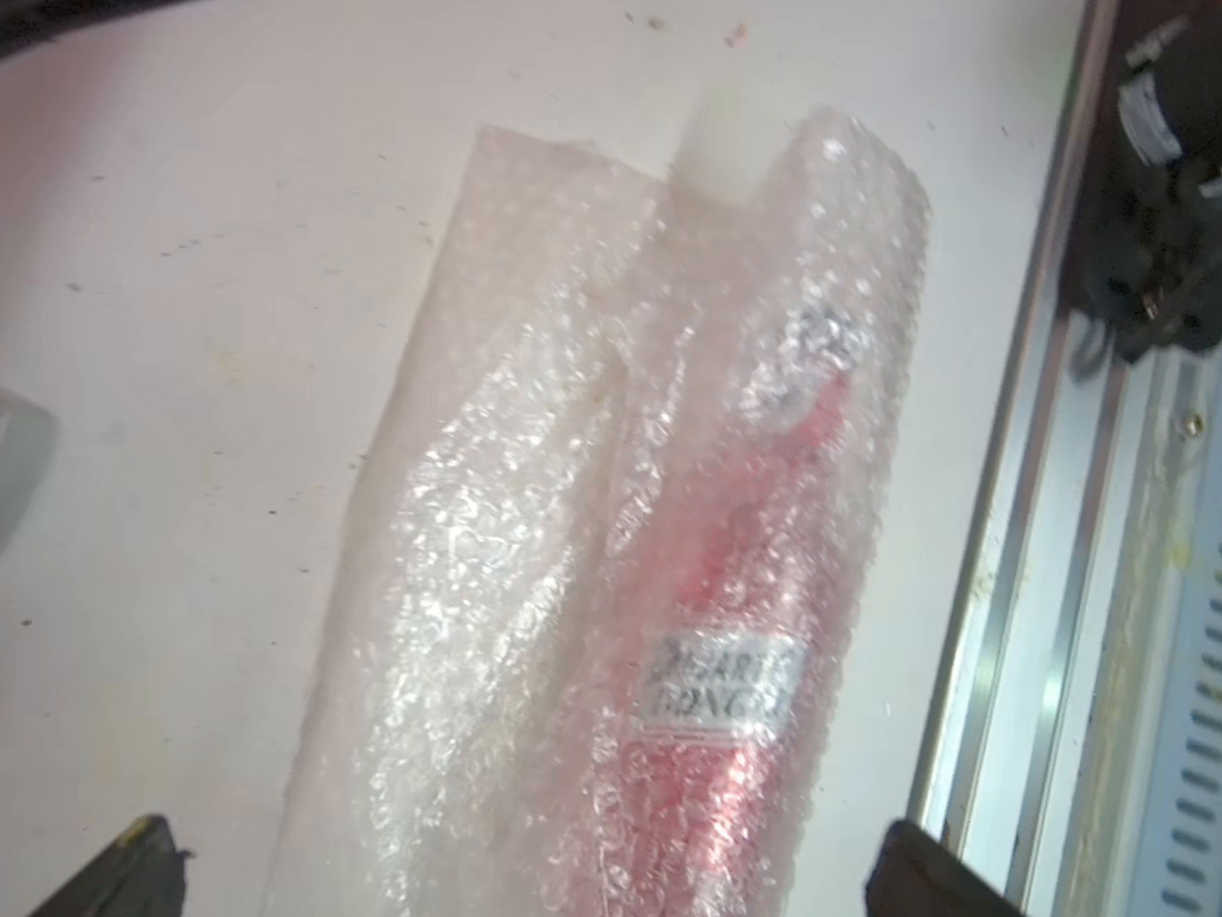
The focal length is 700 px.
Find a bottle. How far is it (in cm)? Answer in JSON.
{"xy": [711, 671], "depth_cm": 20.1}
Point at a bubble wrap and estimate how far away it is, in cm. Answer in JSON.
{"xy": [615, 508], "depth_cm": 24.5}
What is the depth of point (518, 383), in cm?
25.8
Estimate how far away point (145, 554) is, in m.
0.23
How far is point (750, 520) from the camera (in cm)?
20.9
